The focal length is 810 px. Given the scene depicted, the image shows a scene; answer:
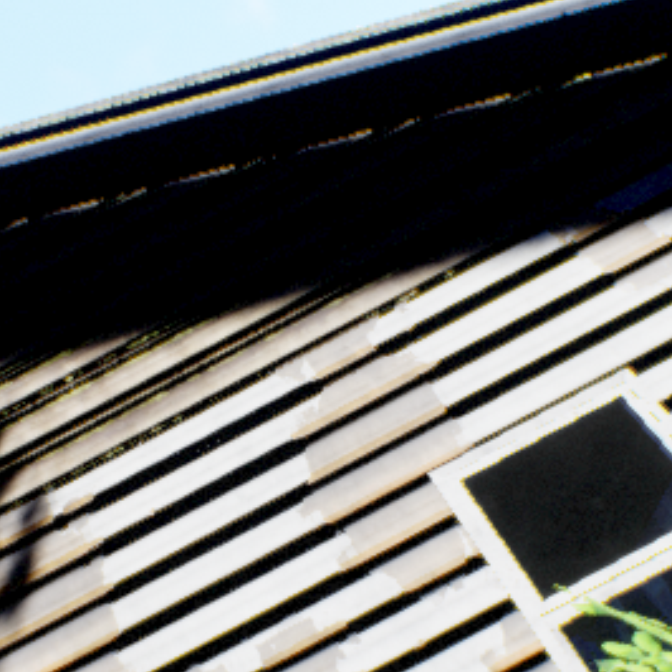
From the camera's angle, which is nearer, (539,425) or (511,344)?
(539,425)

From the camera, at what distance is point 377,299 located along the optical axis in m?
4.36

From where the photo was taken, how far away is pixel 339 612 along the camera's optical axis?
3.41 meters

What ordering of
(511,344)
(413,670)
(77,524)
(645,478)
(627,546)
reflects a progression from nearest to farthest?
(413,670), (77,524), (511,344), (645,478), (627,546)

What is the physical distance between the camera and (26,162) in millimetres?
4632

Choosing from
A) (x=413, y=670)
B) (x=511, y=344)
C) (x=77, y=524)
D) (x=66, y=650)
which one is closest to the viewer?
(x=413, y=670)

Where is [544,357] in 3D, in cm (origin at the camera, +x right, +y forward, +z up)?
(98, 402, -13)

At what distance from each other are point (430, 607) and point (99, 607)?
1.53 metres

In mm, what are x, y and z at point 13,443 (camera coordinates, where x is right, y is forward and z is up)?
(-1741, 4165, -581)

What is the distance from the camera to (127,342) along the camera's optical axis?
4.45 meters

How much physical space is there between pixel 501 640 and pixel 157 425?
1977 mm

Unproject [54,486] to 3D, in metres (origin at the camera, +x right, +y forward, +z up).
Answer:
(-1.46, 3.98, -0.78)

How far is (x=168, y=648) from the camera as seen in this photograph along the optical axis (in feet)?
11.2

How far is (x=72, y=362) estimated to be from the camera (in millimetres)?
4420

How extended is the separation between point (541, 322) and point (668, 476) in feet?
15.6

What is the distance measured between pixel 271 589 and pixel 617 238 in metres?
2.47

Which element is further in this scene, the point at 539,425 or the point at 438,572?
the point at 539,425

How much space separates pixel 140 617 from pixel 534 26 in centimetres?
356

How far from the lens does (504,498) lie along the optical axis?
6.43 metres

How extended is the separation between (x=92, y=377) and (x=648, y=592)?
8.28m

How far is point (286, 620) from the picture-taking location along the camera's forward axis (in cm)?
342

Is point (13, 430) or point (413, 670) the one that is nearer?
point (413, 670)

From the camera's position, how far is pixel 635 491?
26.2 ft
